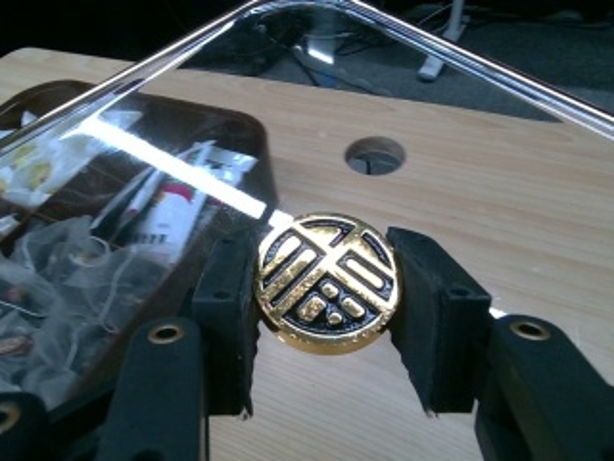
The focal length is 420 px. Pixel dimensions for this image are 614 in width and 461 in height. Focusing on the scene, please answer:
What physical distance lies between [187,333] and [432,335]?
0.139 ft

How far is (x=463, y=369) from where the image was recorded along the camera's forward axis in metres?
0.075

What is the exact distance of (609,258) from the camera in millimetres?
270

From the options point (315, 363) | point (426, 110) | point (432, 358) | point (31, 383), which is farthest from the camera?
point (426, 110)

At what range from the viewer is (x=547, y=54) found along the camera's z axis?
64.98 inches

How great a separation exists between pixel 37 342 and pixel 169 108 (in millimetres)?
195

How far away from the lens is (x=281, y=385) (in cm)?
23.2

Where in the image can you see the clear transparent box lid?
(196,116)

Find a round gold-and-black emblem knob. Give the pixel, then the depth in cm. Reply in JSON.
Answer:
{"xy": [325, 283], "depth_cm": 9.1}

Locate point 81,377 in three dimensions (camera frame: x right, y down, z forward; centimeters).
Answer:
(-10.0, 6.5, 17.9)

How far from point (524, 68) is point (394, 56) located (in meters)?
0.490

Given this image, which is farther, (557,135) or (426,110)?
(426,110)

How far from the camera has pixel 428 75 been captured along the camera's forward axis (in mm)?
1581

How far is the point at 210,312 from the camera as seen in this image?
0.070m

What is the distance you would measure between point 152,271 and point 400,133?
0.804 feet

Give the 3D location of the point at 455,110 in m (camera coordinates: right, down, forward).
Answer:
(0.133, -0.108, 0.382)

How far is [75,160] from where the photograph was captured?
304 mm

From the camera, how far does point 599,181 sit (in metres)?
0.312

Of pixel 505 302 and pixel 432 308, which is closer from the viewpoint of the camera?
pixel 432 308
